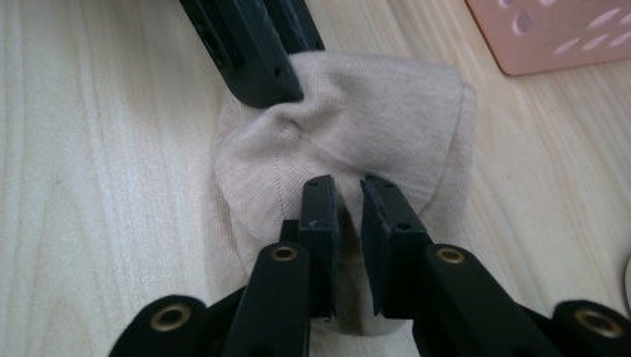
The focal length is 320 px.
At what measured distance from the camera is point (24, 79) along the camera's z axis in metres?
0.12

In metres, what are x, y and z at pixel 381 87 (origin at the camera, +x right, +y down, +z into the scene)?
(0.018, -0.024, 0.086)

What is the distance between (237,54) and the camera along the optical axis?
9.8 cm

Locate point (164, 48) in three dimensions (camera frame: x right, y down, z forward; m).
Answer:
(-0.064, -0.056, 0.137)

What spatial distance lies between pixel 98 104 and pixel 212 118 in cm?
4.4

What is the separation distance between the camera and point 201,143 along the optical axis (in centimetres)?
12.5

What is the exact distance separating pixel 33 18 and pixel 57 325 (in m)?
0.12

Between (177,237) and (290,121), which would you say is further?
(177,237)

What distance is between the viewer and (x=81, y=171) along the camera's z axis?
0.12 meters

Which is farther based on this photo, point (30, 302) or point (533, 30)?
point (533, 30)

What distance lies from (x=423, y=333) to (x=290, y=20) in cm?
9.6

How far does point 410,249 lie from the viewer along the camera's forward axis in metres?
0.07

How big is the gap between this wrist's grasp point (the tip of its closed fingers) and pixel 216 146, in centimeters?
5.2

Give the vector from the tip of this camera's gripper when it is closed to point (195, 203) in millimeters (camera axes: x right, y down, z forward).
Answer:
(-52, 2, 5)

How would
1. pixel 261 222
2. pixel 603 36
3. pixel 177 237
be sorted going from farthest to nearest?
pixel 603 36 > pixel 177 237 > pixel 261 222

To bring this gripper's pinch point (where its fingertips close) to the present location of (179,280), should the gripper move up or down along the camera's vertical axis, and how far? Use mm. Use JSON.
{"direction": "down", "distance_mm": 28}

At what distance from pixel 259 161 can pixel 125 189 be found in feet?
0.20

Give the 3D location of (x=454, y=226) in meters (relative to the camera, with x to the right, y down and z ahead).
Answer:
(0.040, 0.014, 0.093)

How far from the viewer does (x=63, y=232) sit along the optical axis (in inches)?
4.28

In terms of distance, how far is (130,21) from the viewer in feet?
0.46

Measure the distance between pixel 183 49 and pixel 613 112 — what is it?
0.20m

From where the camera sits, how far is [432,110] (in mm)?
85

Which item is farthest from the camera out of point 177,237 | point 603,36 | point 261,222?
point 603,36

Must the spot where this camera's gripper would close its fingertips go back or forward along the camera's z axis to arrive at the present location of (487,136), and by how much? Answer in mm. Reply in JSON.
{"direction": "forward", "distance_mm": 29}

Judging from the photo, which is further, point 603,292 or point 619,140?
point 619,140

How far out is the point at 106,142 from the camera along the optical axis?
12.1 cm

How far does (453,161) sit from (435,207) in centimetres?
1.4
